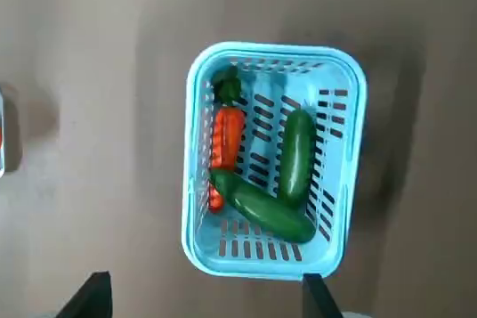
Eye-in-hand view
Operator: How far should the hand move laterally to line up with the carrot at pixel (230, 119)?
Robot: Roughly 1.0cm right for the carrot at pixel (230, 119).
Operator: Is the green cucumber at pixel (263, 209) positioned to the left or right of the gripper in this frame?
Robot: Right, no doubt.
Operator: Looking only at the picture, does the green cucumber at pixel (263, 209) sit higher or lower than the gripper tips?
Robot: In the picture, the green cucumber at pixel (263, 209) appears higher than the gripper tips.
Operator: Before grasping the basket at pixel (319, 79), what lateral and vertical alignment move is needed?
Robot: Slide 13.9cm right and 12.6cm up.
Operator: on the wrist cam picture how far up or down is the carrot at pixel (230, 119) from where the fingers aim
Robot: 6.8cm up in the wrist view.
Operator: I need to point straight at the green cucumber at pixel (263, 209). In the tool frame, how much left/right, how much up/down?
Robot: It's 5.7cm right and 5.5cm down.
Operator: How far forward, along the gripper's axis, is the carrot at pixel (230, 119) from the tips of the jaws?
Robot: Roughly 35.2cm ahead of the tips.
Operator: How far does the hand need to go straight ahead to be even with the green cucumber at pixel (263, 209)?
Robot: Roughly 31.9cm ahead of the tips.
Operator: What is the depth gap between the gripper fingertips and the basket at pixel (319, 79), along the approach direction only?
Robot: That'd be 36.0cm.
